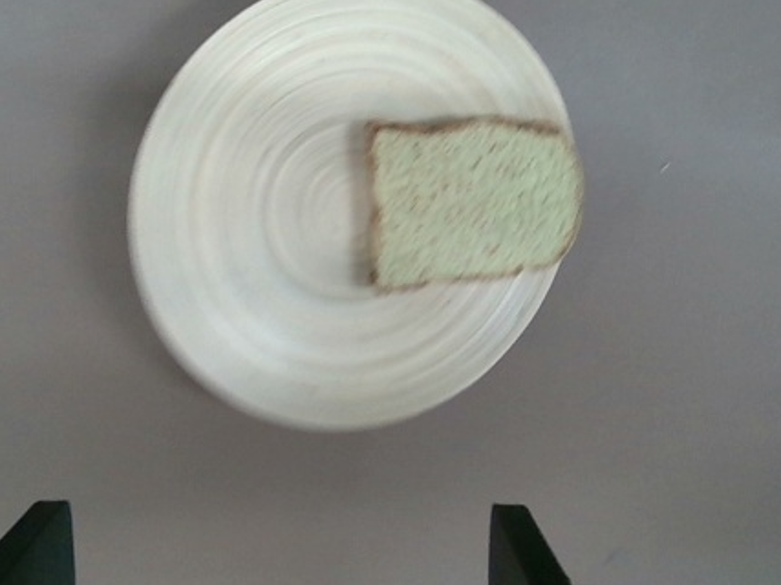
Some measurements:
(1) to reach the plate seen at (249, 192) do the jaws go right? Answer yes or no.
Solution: no
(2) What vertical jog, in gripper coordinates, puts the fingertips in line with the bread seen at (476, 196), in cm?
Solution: up 9.0 cm
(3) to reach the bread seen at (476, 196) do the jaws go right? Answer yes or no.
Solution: yes
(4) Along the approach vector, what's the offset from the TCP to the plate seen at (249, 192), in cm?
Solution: 30.7 cm
